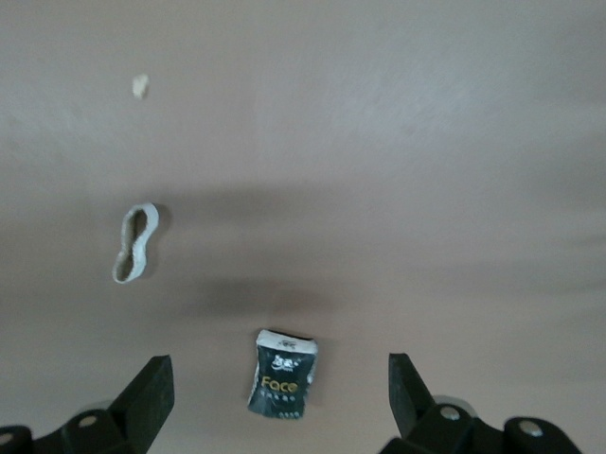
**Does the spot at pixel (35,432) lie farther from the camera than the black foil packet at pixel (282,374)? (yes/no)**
Yes.

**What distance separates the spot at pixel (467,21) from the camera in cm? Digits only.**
27.9

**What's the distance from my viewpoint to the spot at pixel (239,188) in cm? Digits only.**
31.5

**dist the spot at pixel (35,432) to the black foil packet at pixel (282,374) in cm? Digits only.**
28.2

